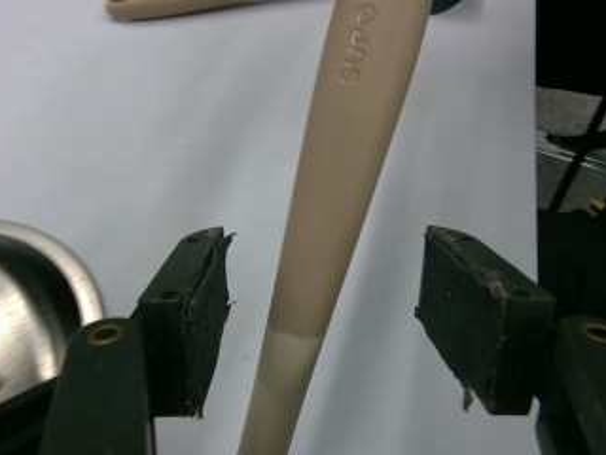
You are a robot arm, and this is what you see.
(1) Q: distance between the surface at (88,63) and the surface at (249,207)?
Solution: 16.3 centimeters
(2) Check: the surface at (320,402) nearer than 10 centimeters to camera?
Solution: no
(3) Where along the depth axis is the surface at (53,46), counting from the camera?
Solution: 28.4 centimeters
